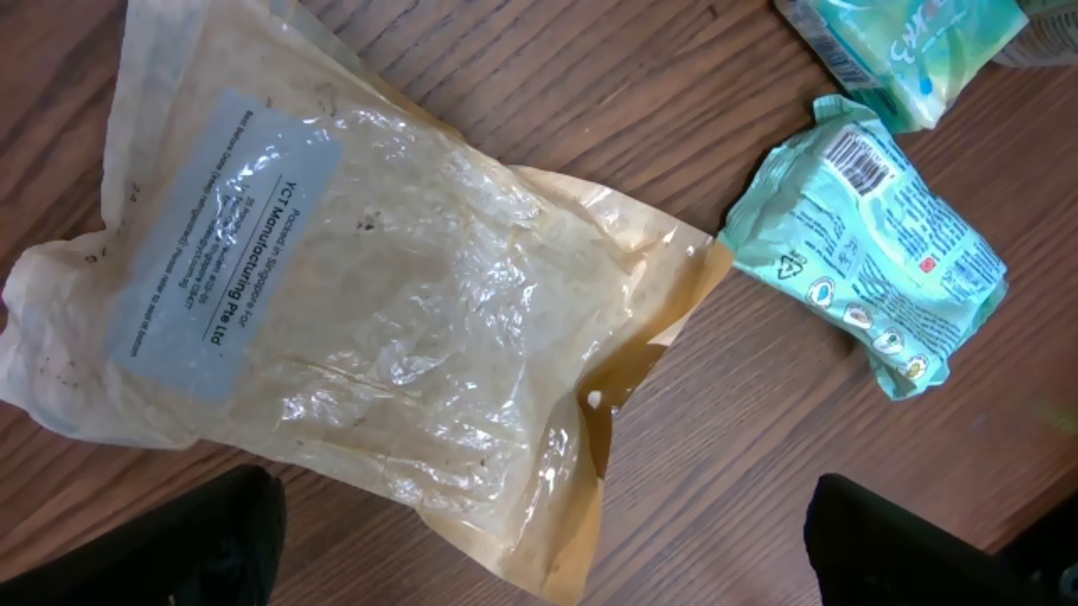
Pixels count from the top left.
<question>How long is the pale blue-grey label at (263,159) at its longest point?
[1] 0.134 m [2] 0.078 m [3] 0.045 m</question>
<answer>2</answer>
